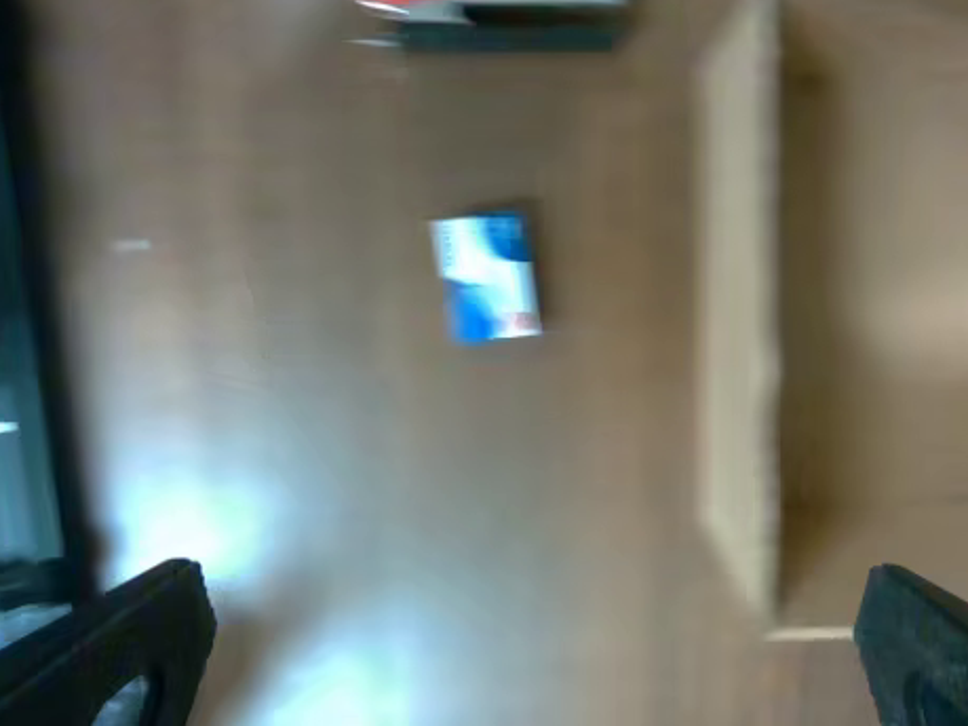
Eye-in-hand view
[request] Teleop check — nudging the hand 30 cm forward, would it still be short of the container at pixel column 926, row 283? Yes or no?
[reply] no
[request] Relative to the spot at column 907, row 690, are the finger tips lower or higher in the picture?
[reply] higher
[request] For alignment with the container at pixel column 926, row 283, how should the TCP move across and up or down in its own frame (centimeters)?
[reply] 16.6 cm right / 2.7 cm down
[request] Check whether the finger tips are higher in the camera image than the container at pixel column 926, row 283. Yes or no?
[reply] no
